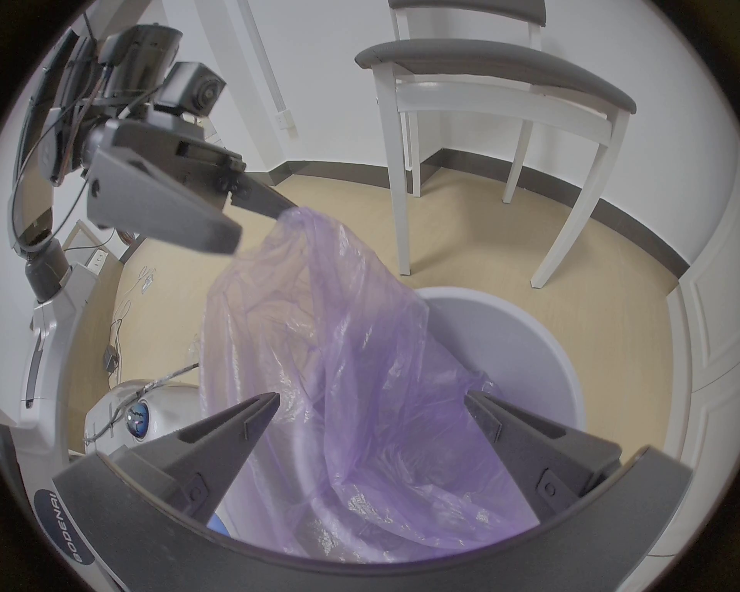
The camera sees the point at (200, 261) at a depth of 74 centimetres.
Between the point at (515, 392) and the point at (463, 200), the greater distance from the camera belongs to the point at (463, 200).
In this photo, of the point at (403, 166) and the point at (529, 402), the more distant one is the point at (403, 166).
The range offset of the point at (518, 151) beyond the point at (545, 311) is 7 centimetres.
Going straight from the point at (403, 166) to the point at (518, 151) covers 49 centimetres.
